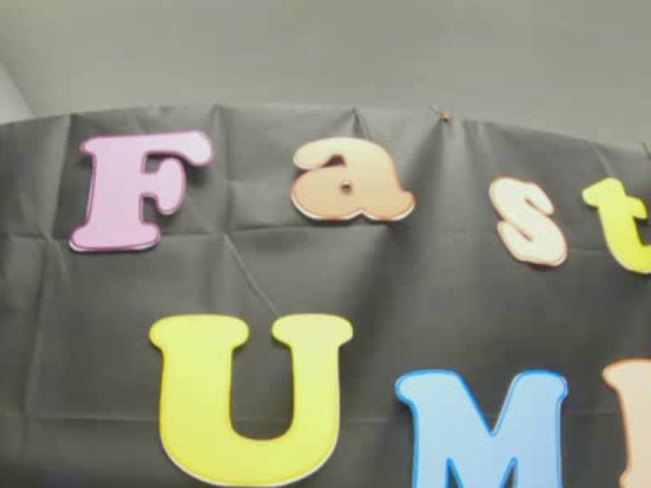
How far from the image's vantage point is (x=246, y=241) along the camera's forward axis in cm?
106.9

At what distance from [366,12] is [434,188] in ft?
5.20

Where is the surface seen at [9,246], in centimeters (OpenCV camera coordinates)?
(-64.2, -2.3, 95.7)

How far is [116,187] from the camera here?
111.3 centimetres

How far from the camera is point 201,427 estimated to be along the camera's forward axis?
79.2 centimetres

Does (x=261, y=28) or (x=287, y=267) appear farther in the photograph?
(x=261, y=28)

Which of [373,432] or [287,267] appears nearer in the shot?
[373,432]

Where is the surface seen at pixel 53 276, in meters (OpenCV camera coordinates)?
(-0.527, 0.055, 0.936)

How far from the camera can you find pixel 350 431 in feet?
2.77

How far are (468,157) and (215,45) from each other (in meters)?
1.68

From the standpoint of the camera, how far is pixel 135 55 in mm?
2485

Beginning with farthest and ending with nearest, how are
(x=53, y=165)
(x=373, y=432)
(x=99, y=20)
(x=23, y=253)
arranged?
(x=99, y=20) > (x=53, y=165) > (x=23, y=253) > (x=373, y=432)

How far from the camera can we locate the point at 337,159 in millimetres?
1254

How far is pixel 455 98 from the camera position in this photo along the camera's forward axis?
2.72m

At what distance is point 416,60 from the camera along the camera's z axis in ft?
8.40

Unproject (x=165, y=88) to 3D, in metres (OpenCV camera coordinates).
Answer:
(-0.771, -0.993, 2.693)

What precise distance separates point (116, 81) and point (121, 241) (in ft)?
6.54

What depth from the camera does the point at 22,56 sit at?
2.35m

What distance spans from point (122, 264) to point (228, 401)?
378mm

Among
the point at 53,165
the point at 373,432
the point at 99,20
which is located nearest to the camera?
the point at 373,432

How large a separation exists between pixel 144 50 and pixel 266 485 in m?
2.45

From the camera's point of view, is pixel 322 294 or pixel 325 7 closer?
pixel 322 294

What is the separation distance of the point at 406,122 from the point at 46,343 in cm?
107.3
